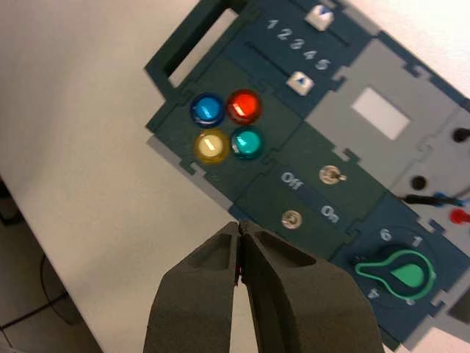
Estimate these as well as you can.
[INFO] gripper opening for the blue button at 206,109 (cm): 2.9
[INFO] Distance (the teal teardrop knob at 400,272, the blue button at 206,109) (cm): 21.7
